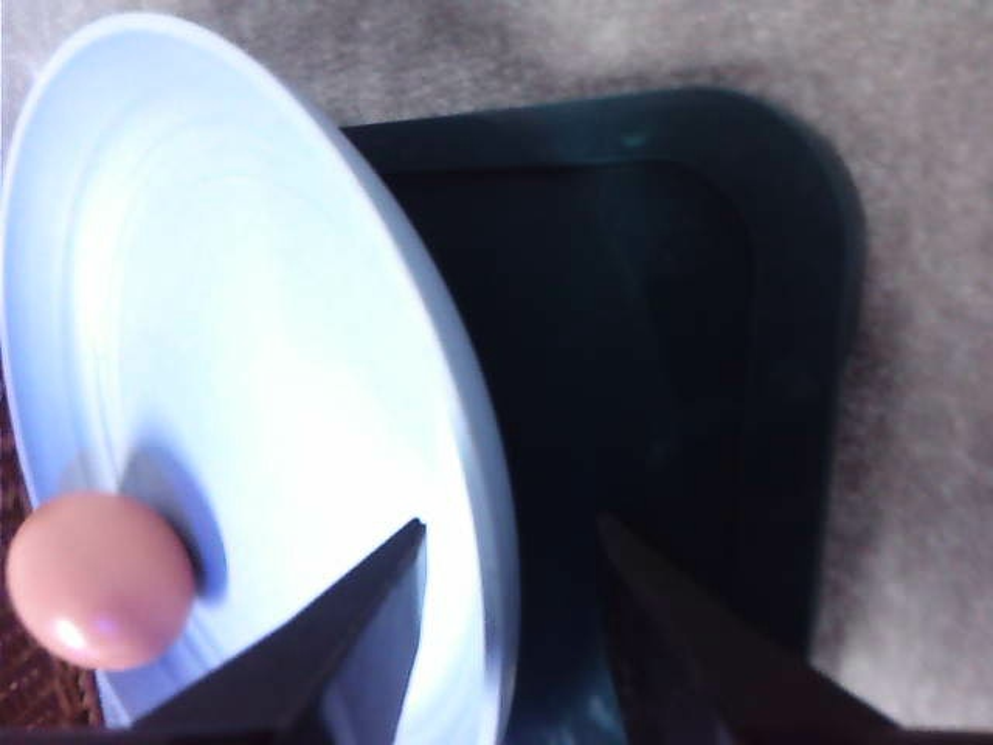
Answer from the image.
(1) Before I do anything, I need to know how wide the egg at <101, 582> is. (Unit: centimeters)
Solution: Approximately 5.2 centimeters
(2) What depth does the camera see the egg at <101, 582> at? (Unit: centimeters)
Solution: Approximately 19.3 centimeters
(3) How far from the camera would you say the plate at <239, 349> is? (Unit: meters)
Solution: Approximately 0.171 meters
